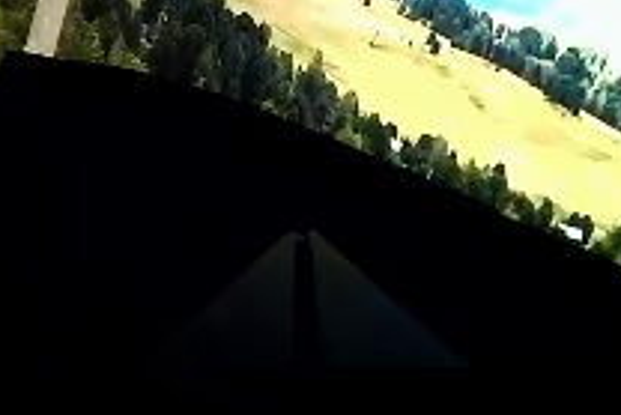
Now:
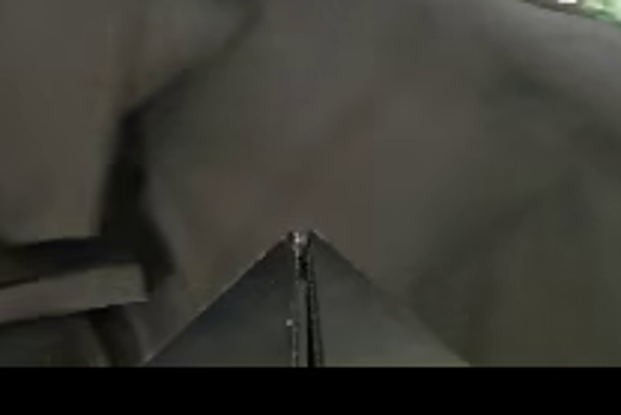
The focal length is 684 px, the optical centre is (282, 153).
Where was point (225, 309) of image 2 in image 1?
on the gripper
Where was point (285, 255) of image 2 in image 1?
on the gripper
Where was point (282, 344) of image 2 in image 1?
on the gripper
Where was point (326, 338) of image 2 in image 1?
on the gripper
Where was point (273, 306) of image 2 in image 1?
on the gripper
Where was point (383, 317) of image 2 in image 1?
on the gripper
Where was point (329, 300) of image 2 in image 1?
on the gripper
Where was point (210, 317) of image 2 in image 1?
on the gripper
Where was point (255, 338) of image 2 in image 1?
on the gripper
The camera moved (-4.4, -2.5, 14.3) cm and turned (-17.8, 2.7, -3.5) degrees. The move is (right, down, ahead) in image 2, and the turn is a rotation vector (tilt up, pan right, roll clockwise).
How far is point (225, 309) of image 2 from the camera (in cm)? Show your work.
In image 1: it moves with the camera, so can't triangulate
Depth by eye ≈ 12.2 cm
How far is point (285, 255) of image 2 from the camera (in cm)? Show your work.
In image 1: it moves with the camera, so can't triangulate
Depth by eye ≈ 14.9 cm
